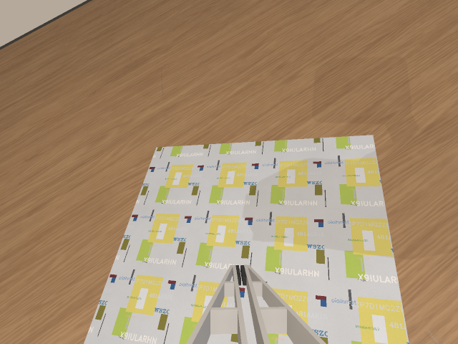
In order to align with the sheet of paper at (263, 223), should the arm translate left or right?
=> Measured against the claw, the sheet of paper at (263, 223) lies right.
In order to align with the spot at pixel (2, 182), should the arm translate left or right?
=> Measured against the claw, the spot at pixel (2, 182) lies left.
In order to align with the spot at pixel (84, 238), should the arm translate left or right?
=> Measured against the claw, the spot at pixel (84, 238) lies left.
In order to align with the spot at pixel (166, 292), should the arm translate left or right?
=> Measured against the claw, the spot at pixel (166, 292) lies left.
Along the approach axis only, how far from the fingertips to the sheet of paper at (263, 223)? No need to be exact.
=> Only counting the approach direction, the sheet of paper at (263, 223) is forward of the fingertip plane by 5 cm.
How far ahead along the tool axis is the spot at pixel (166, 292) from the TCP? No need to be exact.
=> Ignoring sideways offset, the spot at pixel (166, 292) is ahead of the fingertips along the gripper's pointing direction by 4 cm.
